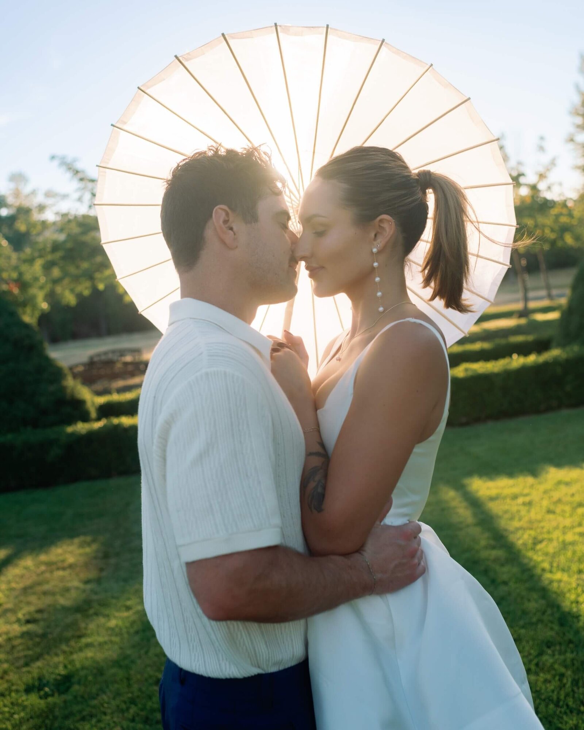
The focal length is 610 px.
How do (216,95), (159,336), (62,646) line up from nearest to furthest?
(216,95), (62,646), (159,336)

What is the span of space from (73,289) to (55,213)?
2.38 meters

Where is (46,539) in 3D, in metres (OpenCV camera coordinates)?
(-2.85, 2.03, 7.07)

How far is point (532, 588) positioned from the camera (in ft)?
15.9

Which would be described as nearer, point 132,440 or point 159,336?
point 132,440

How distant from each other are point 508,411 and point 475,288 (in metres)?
8.66

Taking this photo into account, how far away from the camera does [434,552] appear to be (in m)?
2.01

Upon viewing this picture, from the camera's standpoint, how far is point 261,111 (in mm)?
2562

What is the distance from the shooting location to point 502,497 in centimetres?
684

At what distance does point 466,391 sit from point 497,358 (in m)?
5.01

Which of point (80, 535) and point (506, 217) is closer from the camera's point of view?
point (506, 217)

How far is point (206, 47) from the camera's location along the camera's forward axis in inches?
95.5

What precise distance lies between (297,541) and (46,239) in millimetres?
17919

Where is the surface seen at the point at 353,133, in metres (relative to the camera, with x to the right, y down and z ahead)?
(0.26, -0.97, 2.55)

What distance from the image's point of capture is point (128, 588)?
18.5 feet

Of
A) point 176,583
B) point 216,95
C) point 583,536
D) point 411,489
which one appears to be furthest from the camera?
point 583,536

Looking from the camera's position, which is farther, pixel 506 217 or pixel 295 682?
pixel 506 217

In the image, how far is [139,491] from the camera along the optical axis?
8.45 m

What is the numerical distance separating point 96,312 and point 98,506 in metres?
42.8

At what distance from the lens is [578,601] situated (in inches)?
181

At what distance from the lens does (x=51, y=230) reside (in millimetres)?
22609

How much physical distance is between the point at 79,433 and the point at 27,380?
1.60 metres

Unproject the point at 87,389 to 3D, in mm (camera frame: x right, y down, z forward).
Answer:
(-3880, 468, 11539)
